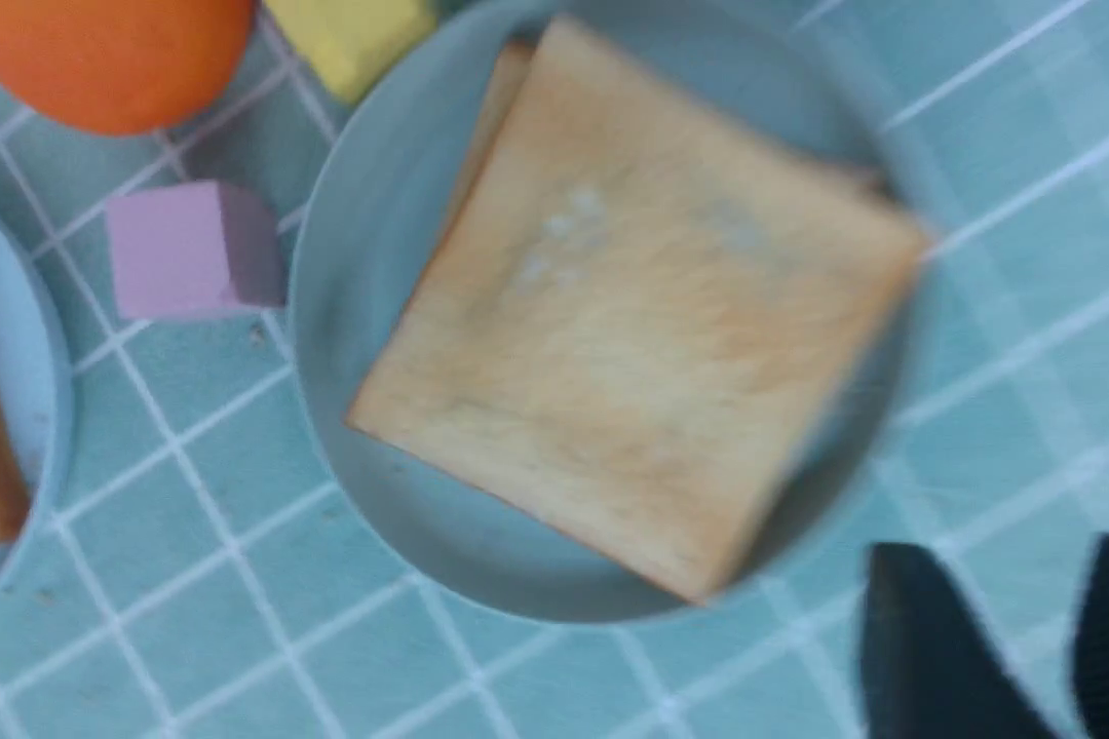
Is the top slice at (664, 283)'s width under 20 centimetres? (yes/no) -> Yes.
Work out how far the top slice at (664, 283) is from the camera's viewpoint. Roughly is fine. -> 0.26 metres.
